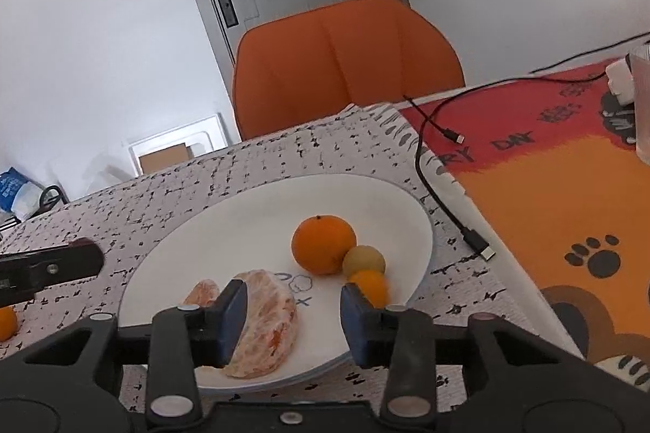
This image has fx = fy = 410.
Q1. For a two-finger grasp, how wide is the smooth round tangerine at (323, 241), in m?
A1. I'd say 0.036 metres.

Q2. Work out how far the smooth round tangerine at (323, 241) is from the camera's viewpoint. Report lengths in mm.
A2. Approximately 254 millimetres.

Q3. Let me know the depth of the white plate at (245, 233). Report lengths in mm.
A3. 320 millimetres from the camera.

